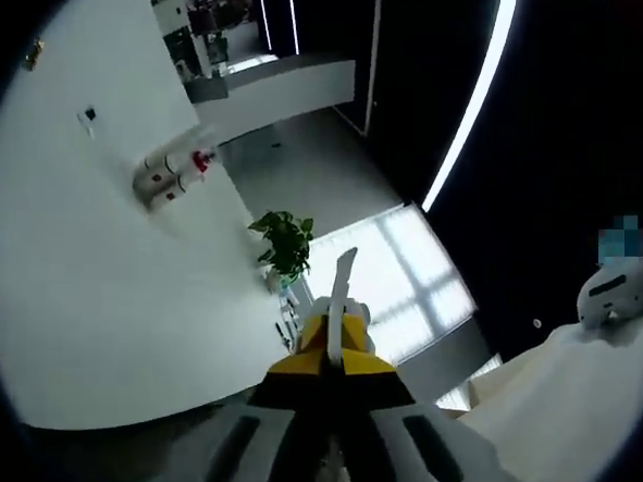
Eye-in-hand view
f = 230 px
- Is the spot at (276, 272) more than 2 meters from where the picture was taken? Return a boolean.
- false
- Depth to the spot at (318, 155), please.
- 3.32 meters.
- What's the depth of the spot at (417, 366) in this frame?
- The depth is 2.13 meters.
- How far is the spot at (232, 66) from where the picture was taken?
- Estimated at 3.66 meters.
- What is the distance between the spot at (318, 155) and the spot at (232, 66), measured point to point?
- It comes to 3.17 meters.
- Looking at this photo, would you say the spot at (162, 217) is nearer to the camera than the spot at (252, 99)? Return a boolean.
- true
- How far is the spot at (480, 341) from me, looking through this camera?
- Depth: 2.15 meters.
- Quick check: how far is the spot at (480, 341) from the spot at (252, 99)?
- roughly 4.13 meters
